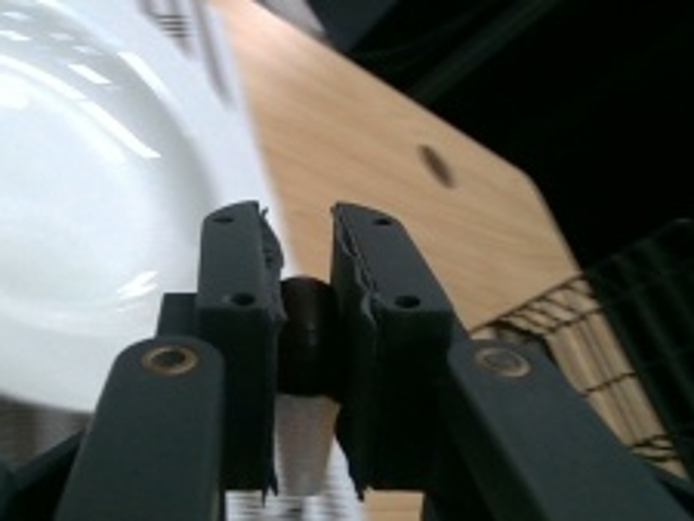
Question: The point at (137, 158) and the point at (84, 408): which is further from the camera? Format: JSON
Answer: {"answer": "point at (137, 158)"}

Question: distance from the point at (84, 408) to the point at (439, 365)? (in inches) Format: JSON
Answer: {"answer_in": 5.1}

Question: Which of the point at (41, 260) and the point at (612, 402) is at the greater distance from the camera? Format: JSON
Answer: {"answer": "point at (612, 402)"}

Question: Along the viewing direction, how far away is the point at (1, 291)? (in inches) Format: JSON
Answer: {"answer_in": 8.2}

